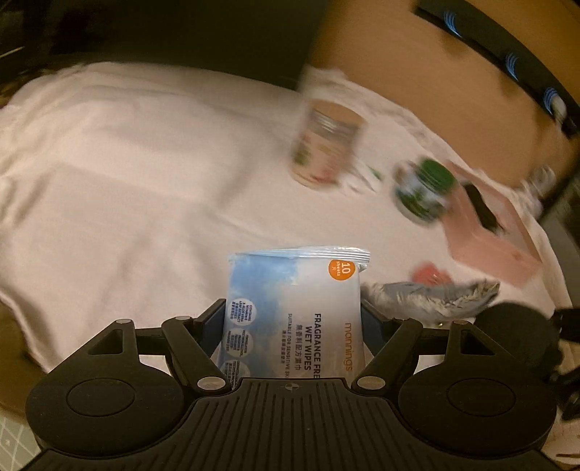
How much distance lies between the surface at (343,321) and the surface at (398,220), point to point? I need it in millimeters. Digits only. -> 292
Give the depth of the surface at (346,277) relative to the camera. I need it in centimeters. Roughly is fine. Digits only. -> 13
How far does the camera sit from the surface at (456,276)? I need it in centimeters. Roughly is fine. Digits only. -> 33
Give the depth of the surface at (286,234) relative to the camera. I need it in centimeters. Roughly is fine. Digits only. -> 29
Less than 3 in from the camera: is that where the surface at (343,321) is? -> No.
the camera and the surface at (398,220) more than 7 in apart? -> Yes.
